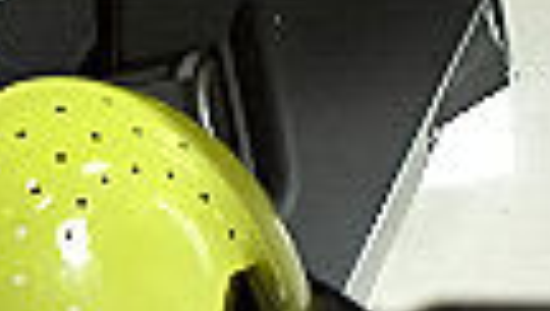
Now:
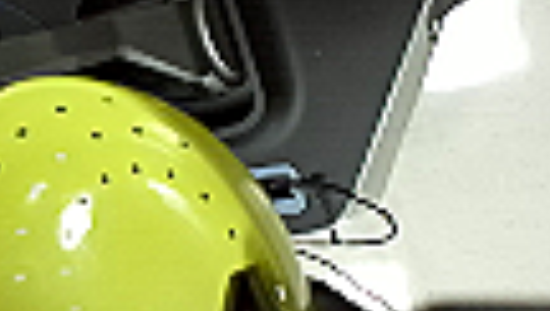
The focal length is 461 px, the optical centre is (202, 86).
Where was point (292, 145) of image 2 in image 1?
hidden
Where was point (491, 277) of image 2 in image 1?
out of view
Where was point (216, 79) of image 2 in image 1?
hidden
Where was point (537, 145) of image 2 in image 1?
[529, 265]
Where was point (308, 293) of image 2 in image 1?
on the gripper
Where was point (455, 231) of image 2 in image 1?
out of view
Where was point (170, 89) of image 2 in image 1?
hidden
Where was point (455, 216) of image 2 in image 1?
out of view
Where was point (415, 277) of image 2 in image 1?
out of view
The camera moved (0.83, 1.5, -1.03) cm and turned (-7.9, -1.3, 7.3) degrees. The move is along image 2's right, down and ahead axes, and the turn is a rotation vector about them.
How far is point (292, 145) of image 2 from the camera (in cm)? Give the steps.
Same point in image 1: hidden, so can't triangulate
Depth ~ 45.9 cm
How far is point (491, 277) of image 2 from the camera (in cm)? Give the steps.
Same point in image 1: out of view, so can't triangulate
Depth ~ 72.8 cm
